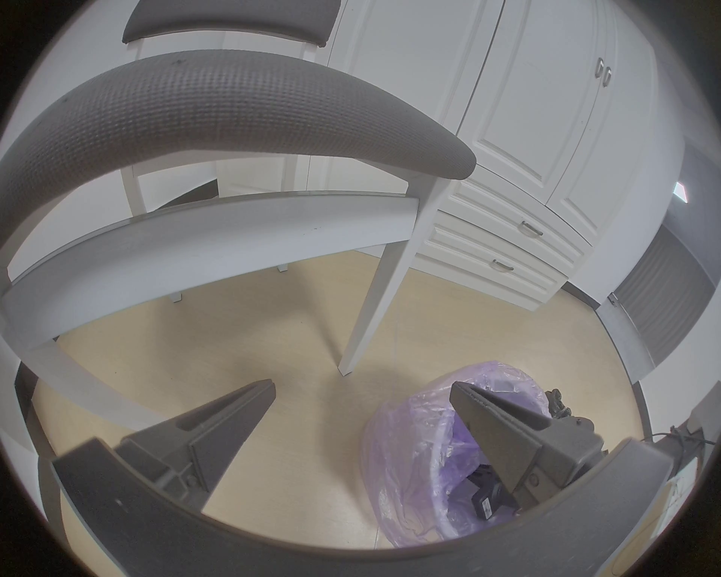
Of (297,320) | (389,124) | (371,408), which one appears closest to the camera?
(389,124)

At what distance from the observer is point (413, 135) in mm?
74

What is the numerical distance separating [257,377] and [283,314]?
0.566 feet

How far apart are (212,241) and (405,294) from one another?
631mm

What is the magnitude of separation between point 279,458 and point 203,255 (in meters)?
0.378

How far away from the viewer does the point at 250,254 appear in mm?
92

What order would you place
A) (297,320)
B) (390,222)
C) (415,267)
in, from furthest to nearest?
(415,267) > (297,320) > (390,222)

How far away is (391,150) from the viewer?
0.074 meters

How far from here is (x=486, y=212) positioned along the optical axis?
0.552 meters

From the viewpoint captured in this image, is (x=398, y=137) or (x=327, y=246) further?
(x=327, y=246)

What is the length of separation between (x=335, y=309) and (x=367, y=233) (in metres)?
0.422

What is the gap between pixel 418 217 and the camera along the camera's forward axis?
0.530ft

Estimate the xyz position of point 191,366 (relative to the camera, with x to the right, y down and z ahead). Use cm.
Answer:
(-36.7, 16.8, 32.4)

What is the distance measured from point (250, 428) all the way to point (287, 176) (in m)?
0.713

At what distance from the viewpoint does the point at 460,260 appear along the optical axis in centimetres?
70.3

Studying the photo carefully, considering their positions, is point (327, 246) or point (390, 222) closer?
point (327, 246)

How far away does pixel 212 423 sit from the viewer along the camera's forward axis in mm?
48

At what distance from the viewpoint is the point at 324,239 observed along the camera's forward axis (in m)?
0.118

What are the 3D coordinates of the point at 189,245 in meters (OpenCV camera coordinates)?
(-0.074, -0.019, 0.067)

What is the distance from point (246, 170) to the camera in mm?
581

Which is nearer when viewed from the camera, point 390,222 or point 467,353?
point 390,222

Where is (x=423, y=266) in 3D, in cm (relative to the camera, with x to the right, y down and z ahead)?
(25.7, -9.5, 77.2)

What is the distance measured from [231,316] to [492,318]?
0.901m
